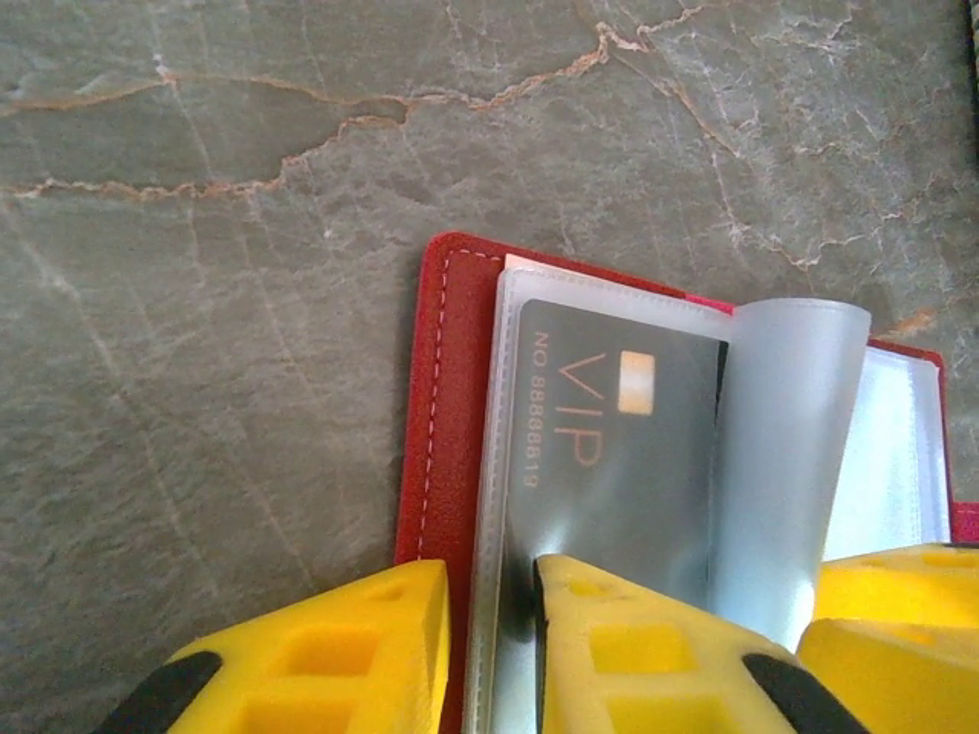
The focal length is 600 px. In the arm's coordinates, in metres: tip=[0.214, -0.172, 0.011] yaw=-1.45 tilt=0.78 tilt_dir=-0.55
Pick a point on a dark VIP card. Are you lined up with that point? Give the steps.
Dark VIP card: at (612, 444)
Where the gripper would land if lowered straight down: (489, 591)
Error right in the picture ≈ 0.023 m
Error up in the picture ≈ 0.022 m
Picture right, in the arm's axes = (cos(yaw), sin(yaw)) = (cos(-1.45), sin(-1.45)) = (0.121, -0.993)
Picture up, in the arm's axes = (-sin(yaw), cos(yaw)) = (0.993, 0.121)
Move = error right × picture right + error up × picture up = 0.023 × (0.121, -0.993) + 0.022 × (0.993, 0.121) = (0.025, -0.020) m
New position = tip + move = (0.214, -0.172) + (0.025, -0.020) = (0.239, -0.192) m
Length of the move = √(0.025² + (-0.020)²) = 0.032 m
Lined up (within 0.02 m)? 0.032 ≥ 0.02, so no
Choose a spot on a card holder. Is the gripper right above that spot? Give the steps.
Card holder: at (448, 398)
Where the gripper would land if lowered straight down: (489, 591)
Error right in the picture ≈ -0.006 m
Error up in the picture ≈ 0.030 m
Picture right, in the arm's axes = (cos(yaw), sin(yaw)) = (cos(-1.45), sin(-1.45)) = (0.121, -0.993)
Picture up, in the arm's axes = (-sin(yaw), cos(yaw)) = (0.993, 0.121)
Move = error right × picture right + error up × picture up = -0.006 × (0.121, -0.993) + 0.030 × (0.993, 0.121) = (0.029, 0.010) m
New position = tip + move = (0.214, -0.172) + (0.029, 0.010) = (0.243, -0.162) m
Length of the move = √(0.029² + 0.010²) = 0.031 m
Lined up (within 0.02 m)? 0.031 ≥ 0.02, so no
